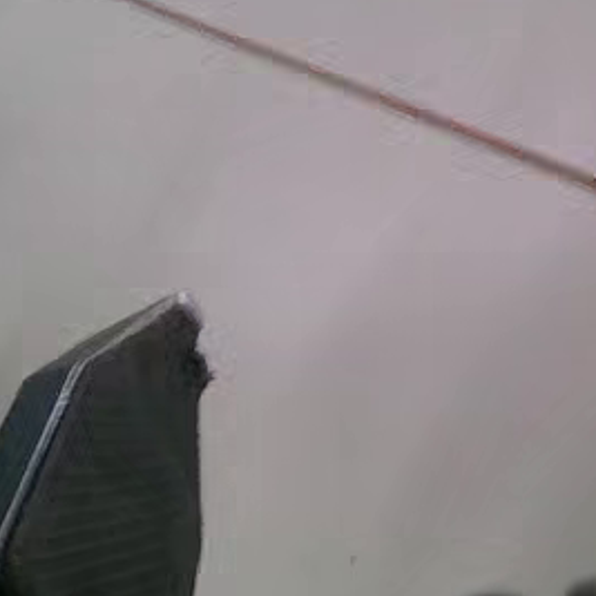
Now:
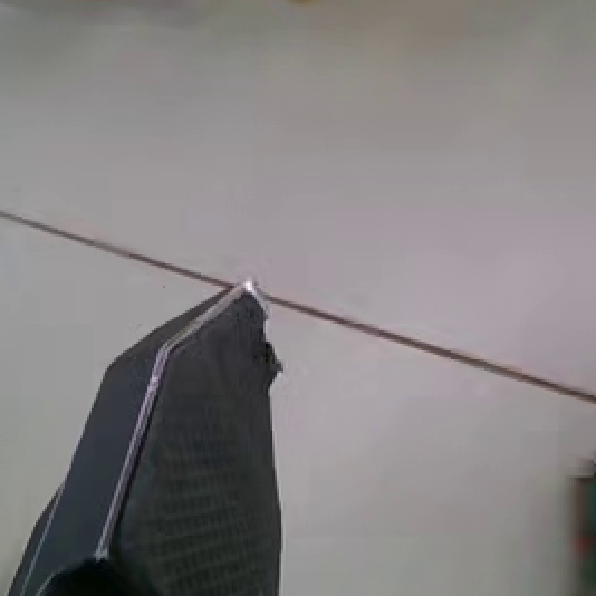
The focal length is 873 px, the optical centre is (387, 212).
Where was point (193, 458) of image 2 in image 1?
on the gripper
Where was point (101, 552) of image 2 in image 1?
on the gripper
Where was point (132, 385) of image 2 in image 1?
on the gripper
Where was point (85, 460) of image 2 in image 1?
on the gripper
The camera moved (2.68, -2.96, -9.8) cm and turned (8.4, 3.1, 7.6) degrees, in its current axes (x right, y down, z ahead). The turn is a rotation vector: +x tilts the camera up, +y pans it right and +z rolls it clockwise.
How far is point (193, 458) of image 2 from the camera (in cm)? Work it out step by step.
Same point in image 1: it moves with the camera, so can't triangulate
Depth ≈ 7.7 cm
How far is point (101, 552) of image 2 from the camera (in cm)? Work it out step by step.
Same point in image 1: it moves with the camera, so can't triangulate
Depth ≈ 6.2 cm
